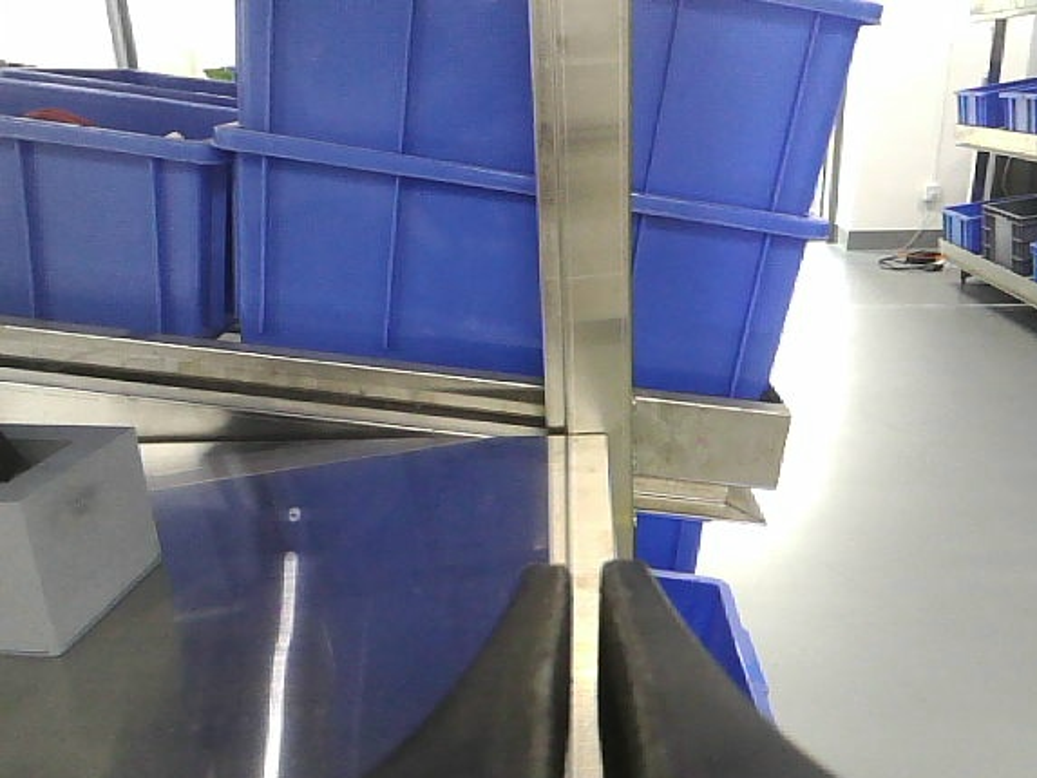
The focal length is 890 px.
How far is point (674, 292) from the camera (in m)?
0.727
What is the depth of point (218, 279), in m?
0.751
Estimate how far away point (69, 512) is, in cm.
42.7
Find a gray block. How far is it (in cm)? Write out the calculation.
Position in the image: (78, 534)
Endpoints: (79, 427), (79, 635)
Apparent size = 635 − 427 = 208 px
Physical size ≈ 10.6 cm
Depth = focal length × physical size / apparent size = 890 × 10.6 / 208 = 45.4 cm
